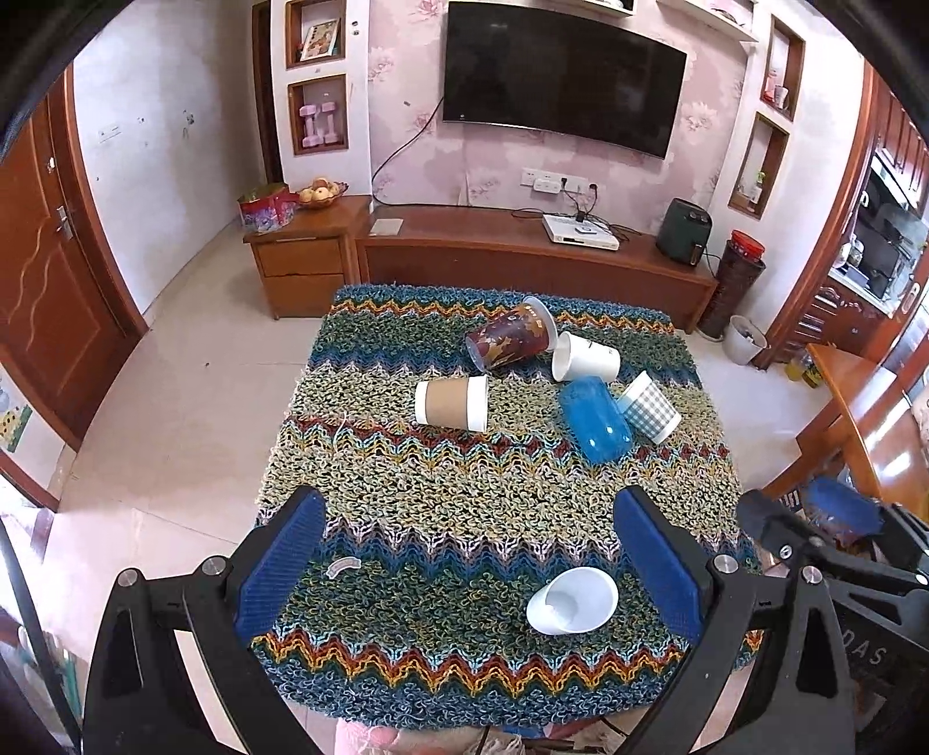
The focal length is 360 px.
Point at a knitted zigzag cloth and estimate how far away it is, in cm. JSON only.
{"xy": [456, 525], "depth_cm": 37.2}
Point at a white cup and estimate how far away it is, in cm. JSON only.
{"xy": [579, 601], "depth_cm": 30.8}
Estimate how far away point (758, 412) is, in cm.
137.2
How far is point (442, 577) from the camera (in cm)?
33.3
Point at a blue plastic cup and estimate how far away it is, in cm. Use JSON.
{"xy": [601, 434], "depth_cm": 40.6}
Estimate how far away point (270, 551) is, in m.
0.075
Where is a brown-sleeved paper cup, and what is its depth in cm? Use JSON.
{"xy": [524, 331], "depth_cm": 48.7}
